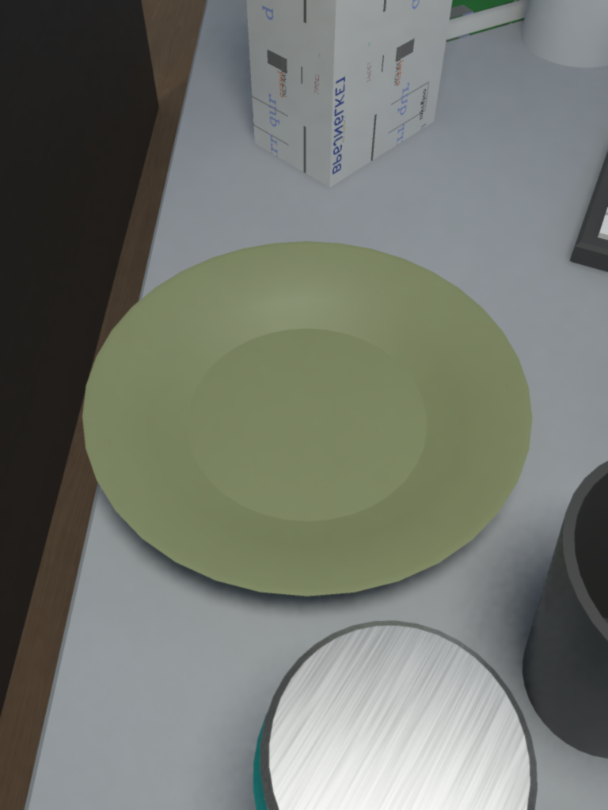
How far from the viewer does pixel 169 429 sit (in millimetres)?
322

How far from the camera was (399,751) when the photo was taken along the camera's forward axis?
15.6cm

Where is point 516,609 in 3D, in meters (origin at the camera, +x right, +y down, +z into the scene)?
(0.080, 0.077, 0.280)

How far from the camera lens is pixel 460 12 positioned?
53.8 cm

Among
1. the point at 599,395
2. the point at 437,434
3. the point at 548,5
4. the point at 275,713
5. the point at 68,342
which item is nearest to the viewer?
the point at 275,713

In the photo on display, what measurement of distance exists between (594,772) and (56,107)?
123.6 cm

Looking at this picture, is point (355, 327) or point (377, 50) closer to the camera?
point (355, 327)

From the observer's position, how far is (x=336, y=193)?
0.436 meters

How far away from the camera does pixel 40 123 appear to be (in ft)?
3.728

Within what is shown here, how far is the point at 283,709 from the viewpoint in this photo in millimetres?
162

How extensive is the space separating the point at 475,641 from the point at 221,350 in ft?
0.564

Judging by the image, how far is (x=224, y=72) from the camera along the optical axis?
51.9 centimetres

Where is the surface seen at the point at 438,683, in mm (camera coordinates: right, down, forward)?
(30, 62, 165)

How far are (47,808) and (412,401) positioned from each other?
0.687 ft

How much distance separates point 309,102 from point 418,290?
0.132 metres

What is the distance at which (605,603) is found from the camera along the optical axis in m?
0.268

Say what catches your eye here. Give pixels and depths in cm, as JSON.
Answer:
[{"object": "plate", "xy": [307, 418], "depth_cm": 33.0}]

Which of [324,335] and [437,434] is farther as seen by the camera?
[324,335]
